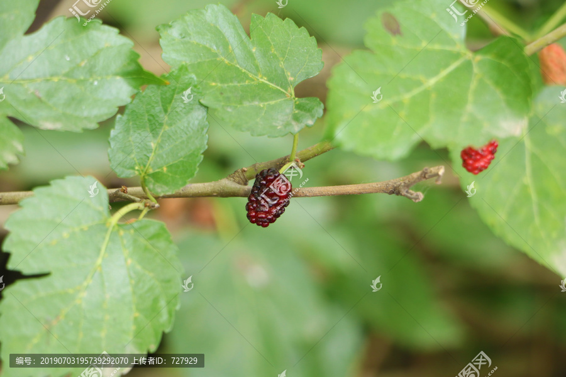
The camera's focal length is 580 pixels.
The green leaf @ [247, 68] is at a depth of 18.6 cm.
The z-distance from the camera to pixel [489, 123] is 17.4 cm.
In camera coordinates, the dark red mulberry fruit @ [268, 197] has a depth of 18.0 cm.
